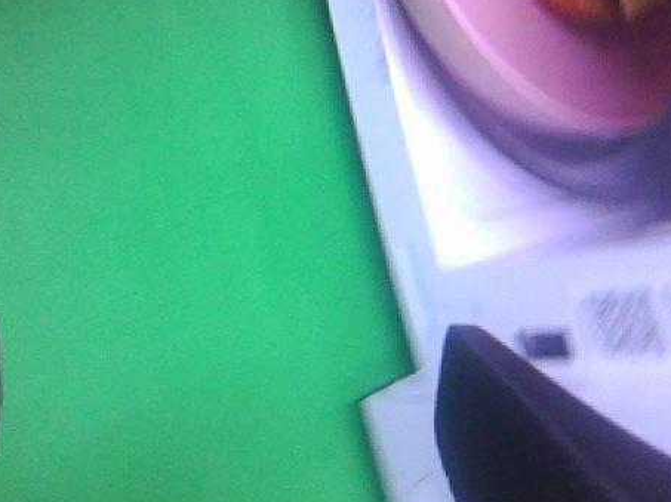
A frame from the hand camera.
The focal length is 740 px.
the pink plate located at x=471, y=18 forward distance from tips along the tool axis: 8 inches
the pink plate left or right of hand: right
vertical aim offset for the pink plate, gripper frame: 1 inch up
